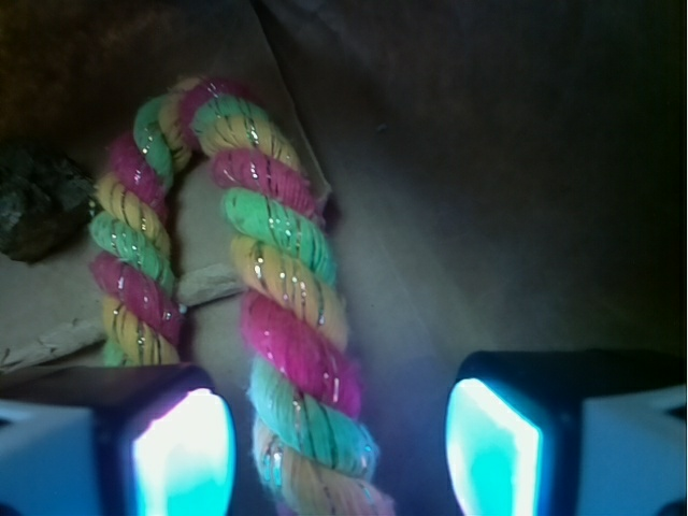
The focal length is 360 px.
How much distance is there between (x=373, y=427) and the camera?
79mm

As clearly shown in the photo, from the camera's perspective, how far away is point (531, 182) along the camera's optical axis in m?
0.086

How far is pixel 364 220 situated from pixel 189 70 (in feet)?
0.233

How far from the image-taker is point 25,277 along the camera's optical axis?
0.318ft

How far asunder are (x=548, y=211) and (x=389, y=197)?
3.9cm

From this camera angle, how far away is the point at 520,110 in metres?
0.090

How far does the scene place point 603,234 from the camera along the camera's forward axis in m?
0.082

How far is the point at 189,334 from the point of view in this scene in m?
0.092

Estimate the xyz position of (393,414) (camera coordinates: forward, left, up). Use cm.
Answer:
(7.9, -1.5, -3.4)

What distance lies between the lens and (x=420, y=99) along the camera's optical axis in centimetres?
9.3

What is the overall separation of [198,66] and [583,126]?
0.109 m

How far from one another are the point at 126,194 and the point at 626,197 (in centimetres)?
12.8

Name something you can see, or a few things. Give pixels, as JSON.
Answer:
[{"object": "multicolored rope", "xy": [282, 324]}]

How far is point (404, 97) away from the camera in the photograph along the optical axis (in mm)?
94

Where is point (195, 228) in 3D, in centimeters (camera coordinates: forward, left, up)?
(9.4, 3.5, 0.9)
